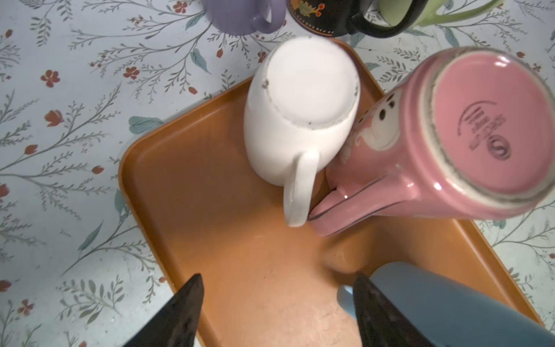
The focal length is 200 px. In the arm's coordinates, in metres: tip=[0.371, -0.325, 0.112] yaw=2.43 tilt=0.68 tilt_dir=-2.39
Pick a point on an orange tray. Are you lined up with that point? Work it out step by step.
Orange tray: at (207, 210)
Where the gripper would land if lowered straight down: (267, 253)
Error right in the picture: about -0.057 m
Error up in the picture: about 0.038 m
Picture right, in the arm's axes = (cos(yaw), sin(yaw)) = (cos(2.43), sin(2.43)) = (-0.757, 0.653)
Picture up, in the arm's axes = (-sin(yaw), cos(yaw)) = (-0.653, -0.757)
Move = error right * picture right + error up * picture up = -0.057 * (-0.757, 0.653) + 0.038 * (-0.653, -0.757) = (0.018, -0.066) m
Target = tip + move = (0.371, -0.325) + (0.018, -0.066) = (0.389, -0.391) m
Length of the move = sqrt(0.018^2 + (-0.066)^2) = 0.068 m
Lined up (within 0.02 m)? 0.068 >= 0.02, so no
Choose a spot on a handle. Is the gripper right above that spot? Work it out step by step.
Handle: at (299, 182)
Where the gripper would land if lowered straight down: (267, 253)
Error right in the picture: about 0.017 m
Error up in the picture: about 0.051 m
Picture right, in the arm's axes = (cos(yaw), sin(yaw)) = (cos(2.43), sin(2.43)) = (-0.757, 0.653)
Picture up, in the arm's axes = (-sin(yaw), cos(yaw)) = (-0.653, -0.757)
Move = error right * picture right + error up * picture up = 0.017 * (-0.757, 0.653) + 0.051 * (-0.653, -0.757) = (-0.046, -0.028) m
Target = tip + move = (0.371, -0.325) + (-0.046, -0.028) = (0.325, -0.353) m
Length of the move = sqrt((-0.046)^2 + (-0.028)^2) = 0.054 m
Lined up (within 0.02 m)? 0.054 >= 0.02, so no
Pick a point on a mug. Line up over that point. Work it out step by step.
Mug: at (448, 151)
Where the gripper would land if lowered straight down: (267, 253)
Error right in the picture: about 0.077 m
Error up in the picture: about 0.058 m
Picture right, in the arm's axes = (cos(yaw), sin(yaw)) = (cos(2.43), sin(2.43)) = (-0.757, 0.653)
Picture up, in the arm's axes = (-sin(yaw), cos(yaw)) = (-0.653, -0.757)
Move = error right * picture right + error up * picture up = 0.077 * (-0.757, 0.653) + 0.058 * (-0.653, -0.757) = (-0.096, 0.006) m
Target = tip + move = (0.371, -0.325) + (-0.096, 0.006) = (0.275, -0.319) m
Length of the move = sqrt((-0.096)^2 + 0.006^2) = 0.096 m
Lined up before moving (within 0.02 m)? 0.096 >= 0.02, so no
